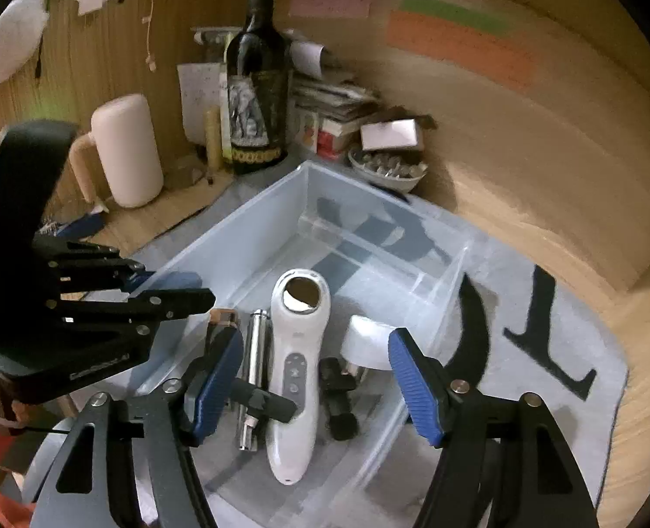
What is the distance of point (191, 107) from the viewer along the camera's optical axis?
13.22 inches

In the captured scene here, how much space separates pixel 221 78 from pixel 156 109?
0.126 metres

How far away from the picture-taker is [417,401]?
8.2 centimetres

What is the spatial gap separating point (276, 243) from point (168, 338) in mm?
132

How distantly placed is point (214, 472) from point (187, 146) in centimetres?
46.9

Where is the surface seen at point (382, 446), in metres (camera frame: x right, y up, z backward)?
(0.026, -0.080, -0.097)

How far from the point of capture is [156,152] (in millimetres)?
289

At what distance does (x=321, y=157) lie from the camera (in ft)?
1.090

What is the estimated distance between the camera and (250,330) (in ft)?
0.604

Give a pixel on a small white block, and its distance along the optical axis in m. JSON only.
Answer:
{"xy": [366, 342], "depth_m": 0.166}

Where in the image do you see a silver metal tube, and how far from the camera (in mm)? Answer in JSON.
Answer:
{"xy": [256, 362], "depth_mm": 169}

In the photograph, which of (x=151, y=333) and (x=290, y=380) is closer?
(x=151, y=333)

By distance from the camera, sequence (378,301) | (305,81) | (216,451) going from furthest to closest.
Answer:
1. (305,81)
2. (378,301)
3. (216,451)

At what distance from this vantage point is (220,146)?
0.352 metres

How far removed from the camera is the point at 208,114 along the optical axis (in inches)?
12.19

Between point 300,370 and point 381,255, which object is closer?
point 300,370

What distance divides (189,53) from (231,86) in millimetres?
179

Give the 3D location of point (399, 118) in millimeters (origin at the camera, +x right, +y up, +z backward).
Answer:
(94, 181, -290)

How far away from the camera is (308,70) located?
262mm
